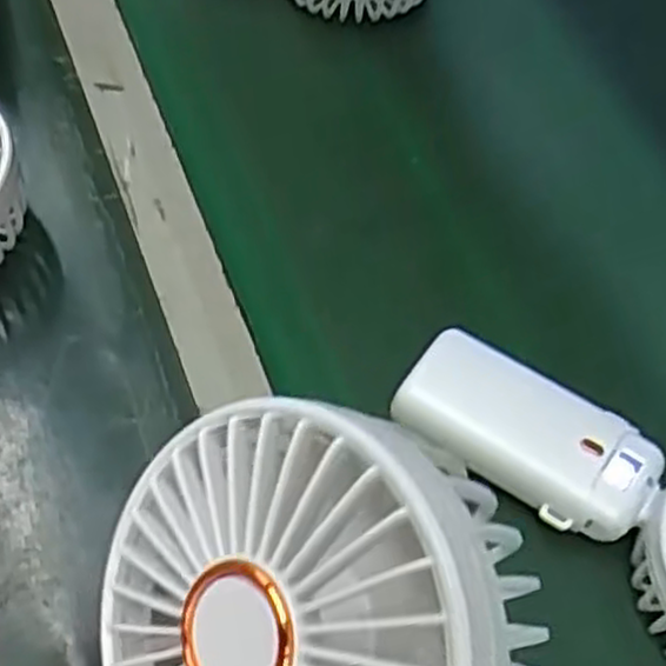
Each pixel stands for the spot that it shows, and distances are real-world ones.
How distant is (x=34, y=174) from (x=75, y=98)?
0.044 metres

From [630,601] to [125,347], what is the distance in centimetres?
21.0

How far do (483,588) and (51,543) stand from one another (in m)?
0.207

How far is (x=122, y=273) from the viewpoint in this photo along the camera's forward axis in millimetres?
362

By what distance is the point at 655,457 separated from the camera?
347 mm

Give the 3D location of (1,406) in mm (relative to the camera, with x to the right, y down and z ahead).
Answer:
(-130, 29, 333)

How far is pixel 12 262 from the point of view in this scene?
0.368 meters

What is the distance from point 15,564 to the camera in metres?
0.300

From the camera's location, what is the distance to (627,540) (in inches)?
13.49

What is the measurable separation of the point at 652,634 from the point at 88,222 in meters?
0.270

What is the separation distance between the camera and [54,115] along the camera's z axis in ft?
1.315

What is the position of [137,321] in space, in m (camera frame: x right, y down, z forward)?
(-0.079, -0.004, 0.352)

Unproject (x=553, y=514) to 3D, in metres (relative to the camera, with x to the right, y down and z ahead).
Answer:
(0.078, 0.067, 0.337)

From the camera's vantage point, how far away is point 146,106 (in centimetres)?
42.3

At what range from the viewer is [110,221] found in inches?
14.72

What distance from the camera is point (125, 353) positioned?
345 millimetres
